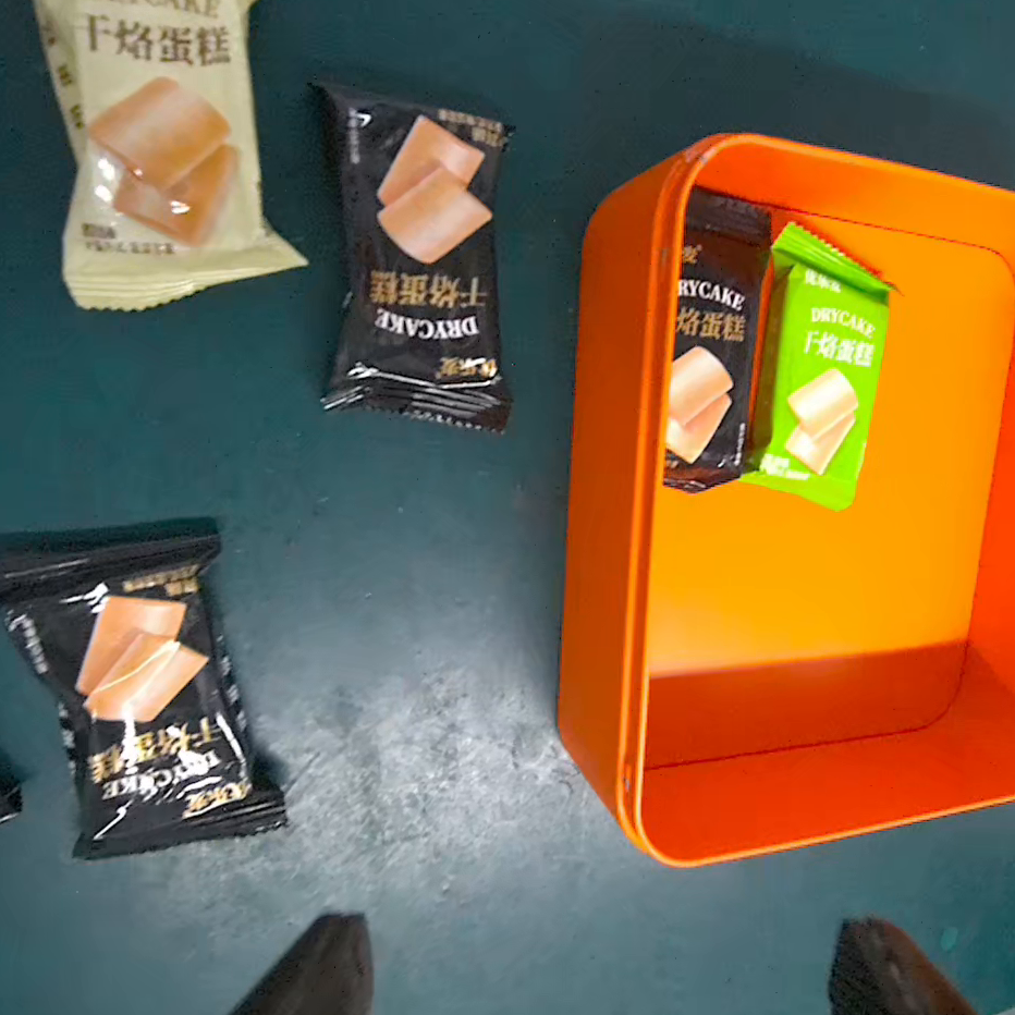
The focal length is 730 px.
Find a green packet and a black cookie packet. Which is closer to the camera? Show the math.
Green packet: pixel (830, 304), depth ≈ 23.6 cm
Black cookie packet: pixel (104, 603), depth ≈ 17.8 cm
Compare the depths: 17.8 < 23.6
Closer to the camera: black cookie packet
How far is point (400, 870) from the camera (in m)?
0.235
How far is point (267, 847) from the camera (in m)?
0.218
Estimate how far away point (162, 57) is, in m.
0.161
